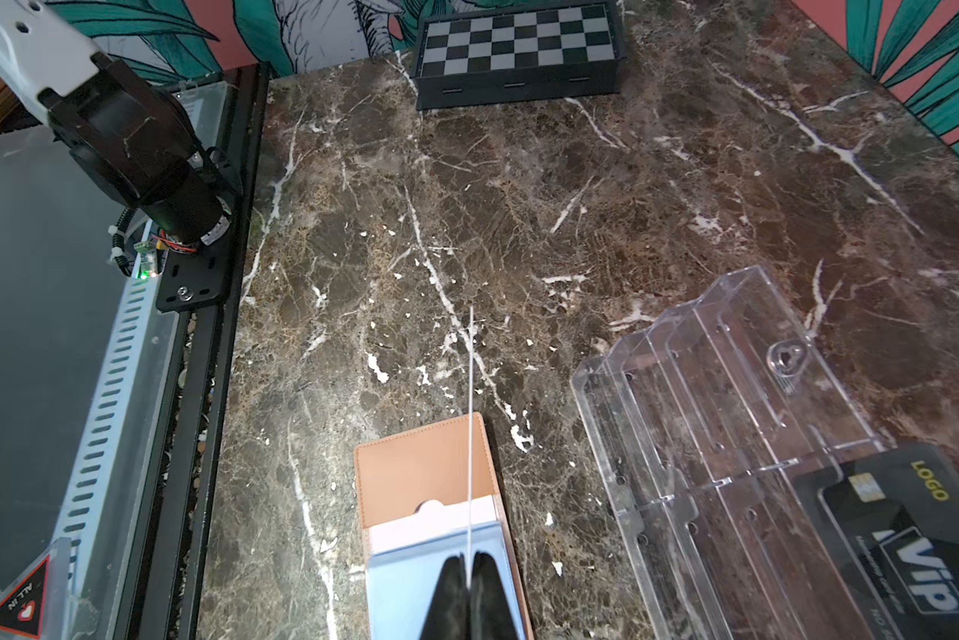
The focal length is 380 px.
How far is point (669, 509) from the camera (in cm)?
26.4
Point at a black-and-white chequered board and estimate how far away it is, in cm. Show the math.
Pixel: (550, 36)
Endpoints: (421, 52), (609, 31)
Size in the image = sqrt((609 - 421)**2 + (52 - 31)**2) = 189 px
True size ~ 22.6 cm
Depth = focal length * true size / size in the image = 380 * 22.6 / 189 = 45.4 cm
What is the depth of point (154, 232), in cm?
43.4
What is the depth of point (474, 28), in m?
0.483
